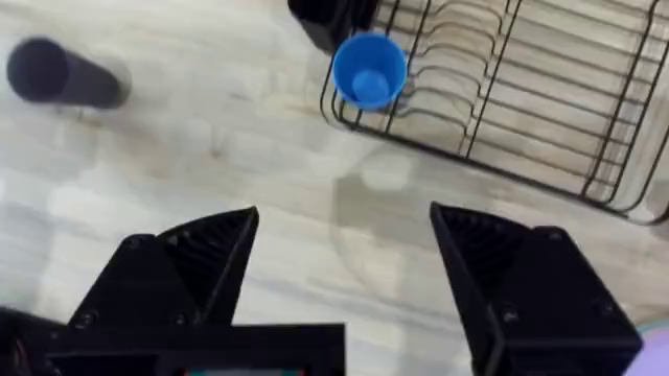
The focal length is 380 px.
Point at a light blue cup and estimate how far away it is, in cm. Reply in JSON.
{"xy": [370, 61], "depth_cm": 46.2}
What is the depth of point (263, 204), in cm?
52.5
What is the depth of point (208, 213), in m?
0.528
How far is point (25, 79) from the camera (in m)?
0.445
